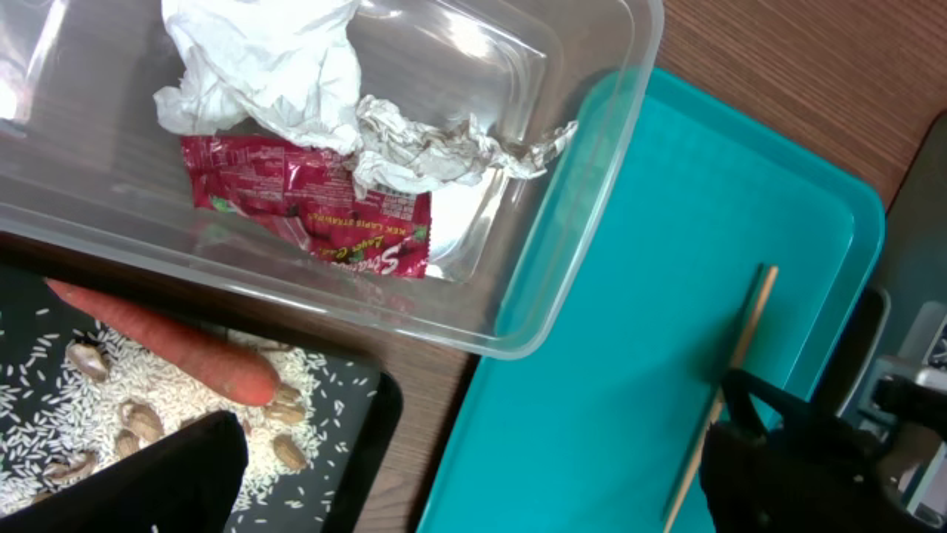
What's the spacing between the jaw tips and the stick? Tell me briefly. -> Approximately 38.3 cm.
How much more must the gripper move forward for its fingers to be level with the carrot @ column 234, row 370? Tell me briefly. -> The carrot is 14.5 cm ahead.
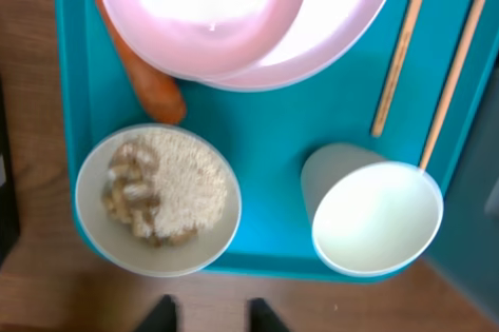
What's the spacing between the jaw tips and the carrot? Tell me briefly. -> Approximately 17.6 cm.
How much more must the gripper move forward for its fingers to be level with the pale pink plate @ column 203, row 38? Tell me briefly. -> The pale pink plate @ column 203, row 38 is 19.0 cm ahead.
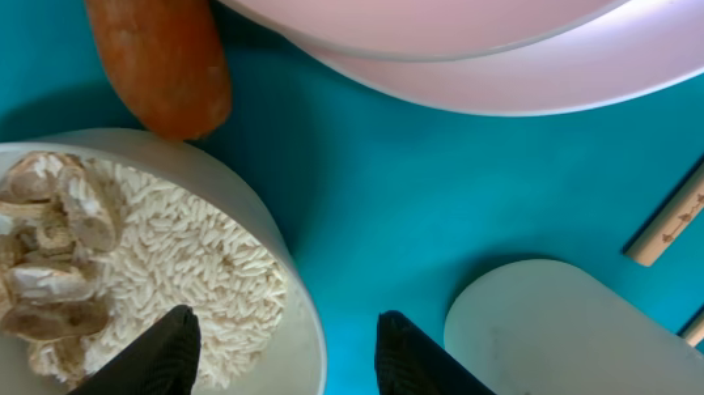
What's the spacing between the jaw tips and the carrot? Tell me briefly. -> Approximately 7.0 cm.
How much more must the gripper move forward for its fingers to be level with the pale pink plate @ column 408, row 0? Tell me briefly. -> The pale pink plate @ column 408, row 0 is 2.5 cm ahead.
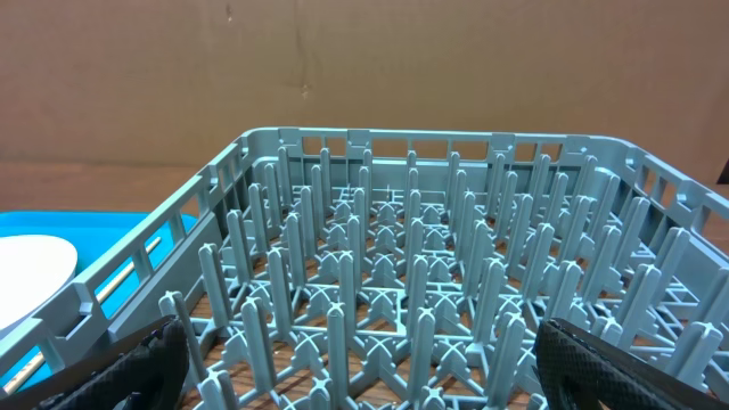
What's the spacing between the jaw tips and the dish rack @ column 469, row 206? Tell me briefly. -> Approximately 29.0 cm.
